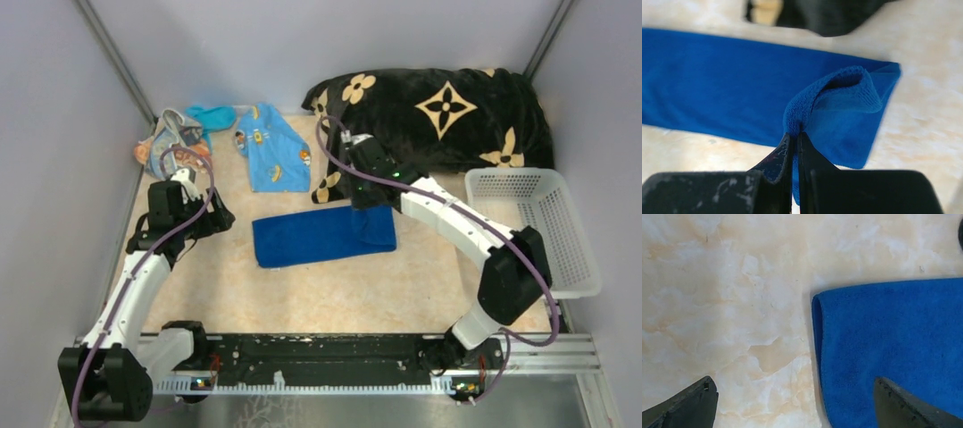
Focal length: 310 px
How far is the blue towel seen at (944, 342) laterally from where the fingertips are? 15.6 cm right.
